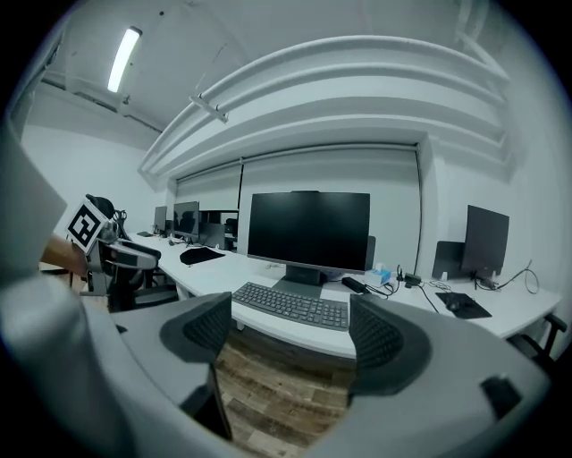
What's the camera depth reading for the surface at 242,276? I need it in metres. 0.692 m
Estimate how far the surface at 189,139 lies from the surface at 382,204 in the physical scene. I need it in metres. 2.588 m
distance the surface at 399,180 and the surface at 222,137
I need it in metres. 1.877 m
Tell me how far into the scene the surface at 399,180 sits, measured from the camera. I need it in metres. 0.896 m
